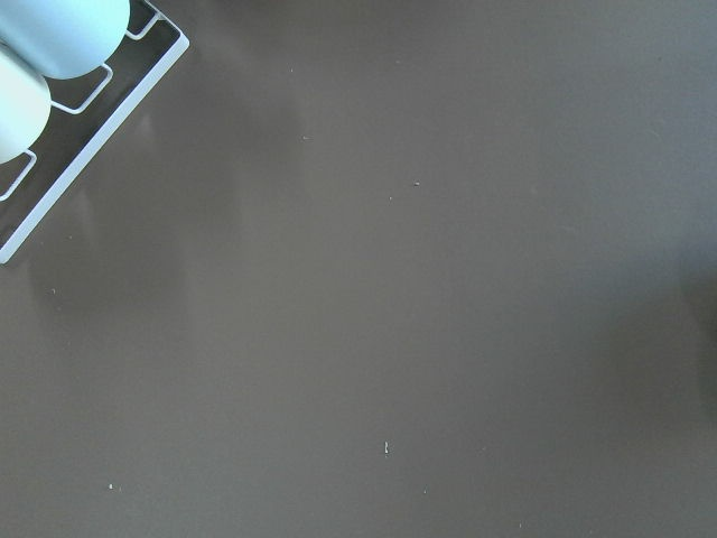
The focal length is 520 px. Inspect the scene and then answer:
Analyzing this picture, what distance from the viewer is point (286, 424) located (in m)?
0.383

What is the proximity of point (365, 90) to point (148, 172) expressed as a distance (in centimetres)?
17.6

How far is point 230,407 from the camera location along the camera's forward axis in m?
0.386

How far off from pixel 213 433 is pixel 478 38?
13.84 inches

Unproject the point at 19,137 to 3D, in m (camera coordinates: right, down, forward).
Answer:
(-0.201, -0.080, 0.308)

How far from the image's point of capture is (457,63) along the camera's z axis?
0.385 metres

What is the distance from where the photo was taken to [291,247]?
15.26 inches

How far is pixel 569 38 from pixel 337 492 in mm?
372

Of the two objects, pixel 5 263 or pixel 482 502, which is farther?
pixel 5 263

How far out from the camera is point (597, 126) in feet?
1.237

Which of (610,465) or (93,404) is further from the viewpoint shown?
(93,404)

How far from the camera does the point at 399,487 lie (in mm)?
376

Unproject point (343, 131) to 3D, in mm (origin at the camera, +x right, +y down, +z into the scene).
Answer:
(-12, -105, 388)

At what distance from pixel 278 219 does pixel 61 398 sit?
214 mm

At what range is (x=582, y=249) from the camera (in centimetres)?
37.5

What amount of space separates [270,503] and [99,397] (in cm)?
15.1

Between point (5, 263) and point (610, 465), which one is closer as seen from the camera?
point (610, 465)

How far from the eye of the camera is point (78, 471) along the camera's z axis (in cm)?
39.1

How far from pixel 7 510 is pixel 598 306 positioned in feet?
1.531

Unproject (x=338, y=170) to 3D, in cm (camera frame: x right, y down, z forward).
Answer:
(-1.5, -7.5, 38.7)

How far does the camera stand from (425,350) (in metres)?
0.379
